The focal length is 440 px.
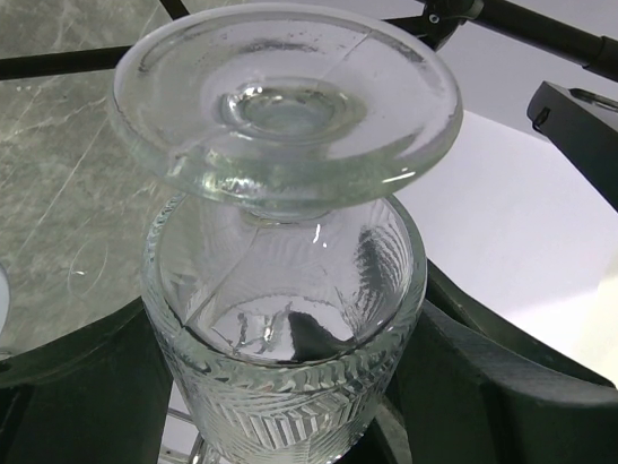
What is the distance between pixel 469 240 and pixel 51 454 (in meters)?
0.943

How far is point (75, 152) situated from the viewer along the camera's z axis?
1.456ft

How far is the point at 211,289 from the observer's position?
0.339 ft

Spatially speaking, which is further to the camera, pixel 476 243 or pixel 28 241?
pixel 476 243

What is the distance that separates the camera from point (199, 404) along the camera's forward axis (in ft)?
0.375

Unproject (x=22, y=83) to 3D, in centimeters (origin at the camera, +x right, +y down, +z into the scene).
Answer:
(-22.4, -11.6, 34.2)

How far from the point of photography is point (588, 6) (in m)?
0.543

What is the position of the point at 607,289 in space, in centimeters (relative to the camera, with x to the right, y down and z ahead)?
(63.6, 12.2, 93.6)

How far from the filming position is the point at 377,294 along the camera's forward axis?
108 millimetres

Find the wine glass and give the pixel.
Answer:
[287, 301]

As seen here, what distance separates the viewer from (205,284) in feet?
0.340

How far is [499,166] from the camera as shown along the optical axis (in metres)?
0.915

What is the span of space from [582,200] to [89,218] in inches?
36.34

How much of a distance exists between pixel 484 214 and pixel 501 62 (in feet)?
1.050

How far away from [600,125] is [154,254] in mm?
366

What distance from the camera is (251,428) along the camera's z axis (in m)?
0.111

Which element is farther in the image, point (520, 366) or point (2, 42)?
point (2, 42)

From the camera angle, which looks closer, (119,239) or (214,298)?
(214,298)
